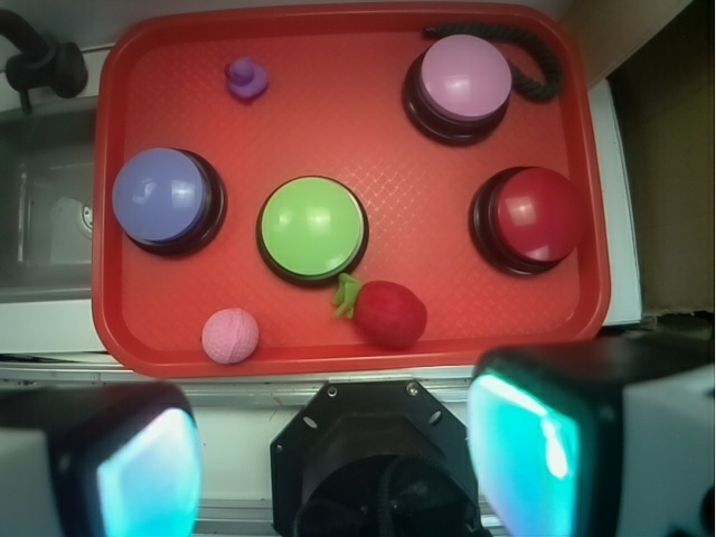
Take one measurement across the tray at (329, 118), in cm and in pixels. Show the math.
Actual span ≈ 41.4 cm
Edge pixels: (94, 200), (596, 175)
Span in pixels = √((596 - 94)² + (200 - 175)²) = 503 px
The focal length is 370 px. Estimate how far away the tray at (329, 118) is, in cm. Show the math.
Distance = focal length · actual span / span in pixels = 370 · 41.4 / 503 = 30.5 cm
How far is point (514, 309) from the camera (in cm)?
29.9
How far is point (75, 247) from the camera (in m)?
0.315
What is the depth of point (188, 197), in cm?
26.9
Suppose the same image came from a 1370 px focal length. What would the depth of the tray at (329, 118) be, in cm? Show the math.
Distance = focal length · actual span / span in pixels = 1370 · 41.4 / 503 = 112.8 cm
